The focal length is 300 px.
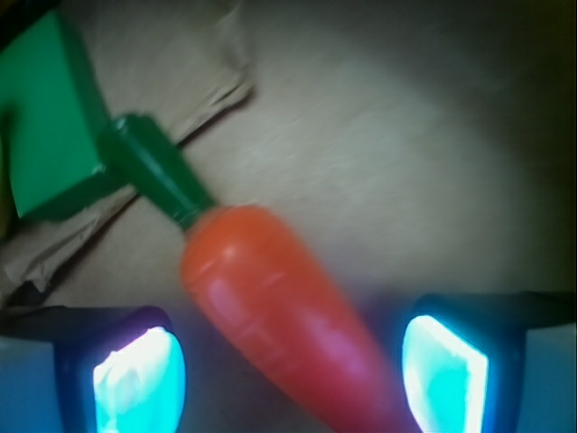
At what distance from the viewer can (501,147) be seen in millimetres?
82

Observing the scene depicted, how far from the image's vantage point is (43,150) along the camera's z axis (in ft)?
0.244

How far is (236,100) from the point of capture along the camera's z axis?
0.086m

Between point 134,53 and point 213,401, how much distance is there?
109mm

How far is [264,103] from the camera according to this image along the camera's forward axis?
87mm

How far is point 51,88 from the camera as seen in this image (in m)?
0.077

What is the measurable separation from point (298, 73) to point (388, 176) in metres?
0.040

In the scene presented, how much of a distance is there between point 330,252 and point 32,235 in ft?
0.287

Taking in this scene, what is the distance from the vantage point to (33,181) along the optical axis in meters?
0.074

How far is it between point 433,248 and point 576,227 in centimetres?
4.7

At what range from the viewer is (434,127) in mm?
84

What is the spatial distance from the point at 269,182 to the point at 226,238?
0.096ft

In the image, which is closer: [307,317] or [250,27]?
[307,317]

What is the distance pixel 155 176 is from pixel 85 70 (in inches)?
1.92

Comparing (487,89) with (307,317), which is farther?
(487,89)

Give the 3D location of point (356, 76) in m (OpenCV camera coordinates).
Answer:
(0.024, -0.042, 0.086)

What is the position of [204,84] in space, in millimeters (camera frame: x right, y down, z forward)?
(-21, -41, 87)

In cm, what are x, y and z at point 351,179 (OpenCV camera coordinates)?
(2.2, -1.2, 8.5)

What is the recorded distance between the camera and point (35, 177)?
7.4 centimetres

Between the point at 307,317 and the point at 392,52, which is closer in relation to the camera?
the point at 307,317

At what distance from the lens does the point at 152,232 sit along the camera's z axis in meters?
0.088
